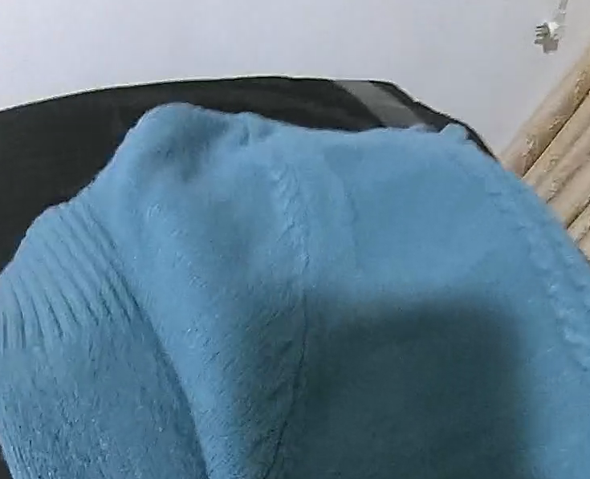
**Give me the depth of the spot at (334, 107).
A: 710mm
B: 224mm
C: 398mm
D: 126mm**
C

**Along the viewing direction, how far away is the spot at (182, 344)?
A: 250mm
B: 117mm
C: 55mm**
B

**Is the spot at (332, 81) out past 300mm from the camera?
A: No
B: Yes**
B

**In this picture, how far from the camera is the spot at (94, 228)?
A: 275mm
B: 534mm
C: 142mm
D: 73mm**
C

**Which is the far one, the spot at (352, 113) or the spot at (54, 294)?
A: the spot at (352, 113)
B: the spot at (54, 294)**
A

